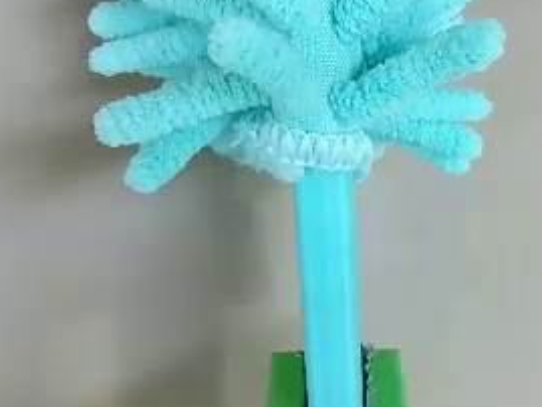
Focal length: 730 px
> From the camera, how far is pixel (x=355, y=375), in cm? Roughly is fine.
12 cm
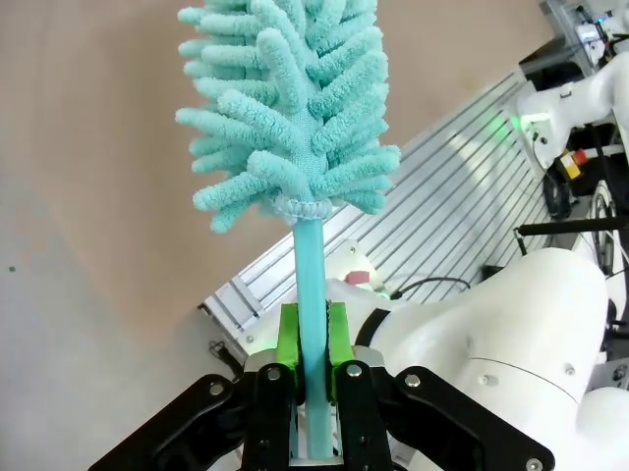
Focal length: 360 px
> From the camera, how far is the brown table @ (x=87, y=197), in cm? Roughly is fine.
28 cm
